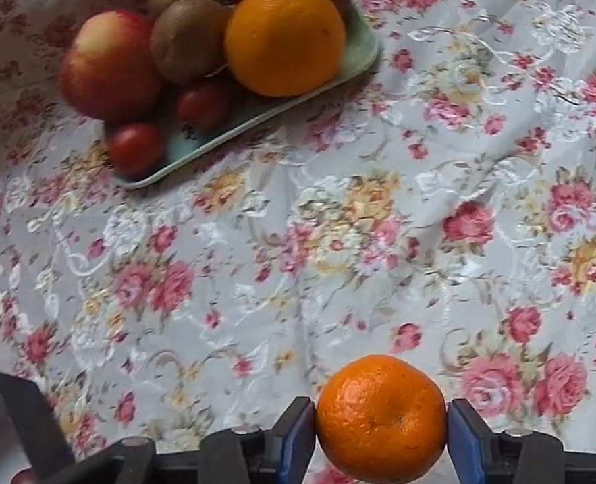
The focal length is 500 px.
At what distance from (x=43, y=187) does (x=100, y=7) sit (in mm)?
136

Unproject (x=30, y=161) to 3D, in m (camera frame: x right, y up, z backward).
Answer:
(-0.212, 0.066, -0.355)

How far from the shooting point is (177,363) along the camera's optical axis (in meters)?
0.24

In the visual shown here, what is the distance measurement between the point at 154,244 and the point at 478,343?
0.592 ft

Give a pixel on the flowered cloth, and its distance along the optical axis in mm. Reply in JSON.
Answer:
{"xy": [573, 181], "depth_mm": 217}

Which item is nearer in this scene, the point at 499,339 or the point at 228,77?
the point at 499,339

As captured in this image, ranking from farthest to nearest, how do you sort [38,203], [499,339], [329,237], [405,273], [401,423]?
[38,203] → [329,237] → [405,273] → [499,339] → [401,423]

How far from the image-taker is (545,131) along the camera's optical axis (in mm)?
234

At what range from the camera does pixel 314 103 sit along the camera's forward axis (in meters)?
0.29

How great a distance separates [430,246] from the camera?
0.23 meters

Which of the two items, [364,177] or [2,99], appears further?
[2,99]

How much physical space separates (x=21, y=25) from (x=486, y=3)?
13.04 inches

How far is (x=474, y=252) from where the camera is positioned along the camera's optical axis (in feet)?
0.72

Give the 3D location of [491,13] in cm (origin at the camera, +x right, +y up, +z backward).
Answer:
(11.4, 14.6, -27.5)

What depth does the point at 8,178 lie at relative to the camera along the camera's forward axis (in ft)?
1.17

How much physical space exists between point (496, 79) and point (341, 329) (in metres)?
0.16

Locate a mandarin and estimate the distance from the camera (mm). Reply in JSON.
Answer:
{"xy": [381, 418], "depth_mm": 117}

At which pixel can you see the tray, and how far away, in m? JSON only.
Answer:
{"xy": [358, 53], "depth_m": 0.281}

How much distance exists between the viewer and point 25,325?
0.954ft

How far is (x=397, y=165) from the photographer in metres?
0.25
